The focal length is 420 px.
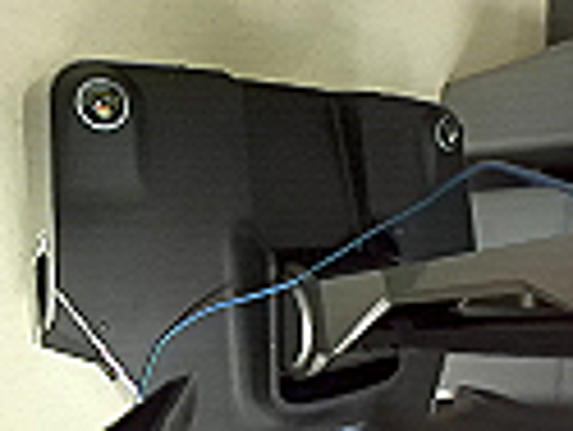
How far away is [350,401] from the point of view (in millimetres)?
533

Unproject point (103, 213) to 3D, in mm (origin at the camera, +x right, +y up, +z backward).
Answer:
(-192, 2, -420)

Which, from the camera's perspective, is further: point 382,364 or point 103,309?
point 382,364

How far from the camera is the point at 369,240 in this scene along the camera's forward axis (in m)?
0.609

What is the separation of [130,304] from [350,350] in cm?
23.0

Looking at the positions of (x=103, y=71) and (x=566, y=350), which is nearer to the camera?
(x=566, y=350)

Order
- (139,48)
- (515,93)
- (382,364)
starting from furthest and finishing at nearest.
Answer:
(515,93), (139,48), (382,364)

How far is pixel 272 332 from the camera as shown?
1.475 ft

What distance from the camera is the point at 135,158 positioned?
1.446 feet

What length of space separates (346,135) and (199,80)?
25.1 cm

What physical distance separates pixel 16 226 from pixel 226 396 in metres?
0.436

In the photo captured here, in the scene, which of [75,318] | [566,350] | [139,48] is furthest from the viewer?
[139,48]

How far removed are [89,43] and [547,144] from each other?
0.930 m

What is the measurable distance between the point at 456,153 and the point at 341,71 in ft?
1.212

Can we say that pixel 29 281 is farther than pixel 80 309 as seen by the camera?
Yes

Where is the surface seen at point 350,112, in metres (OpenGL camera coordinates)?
(0.095, 0.155, -0.633)

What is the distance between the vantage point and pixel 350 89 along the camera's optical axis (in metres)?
0.986

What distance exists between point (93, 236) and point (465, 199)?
23.36 inches

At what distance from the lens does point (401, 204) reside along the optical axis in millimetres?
644

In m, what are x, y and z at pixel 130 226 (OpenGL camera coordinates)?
(-0.166, -0.012, -0.432)

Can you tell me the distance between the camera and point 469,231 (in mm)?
735

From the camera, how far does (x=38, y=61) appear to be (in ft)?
2.090

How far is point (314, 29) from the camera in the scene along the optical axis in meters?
0.928
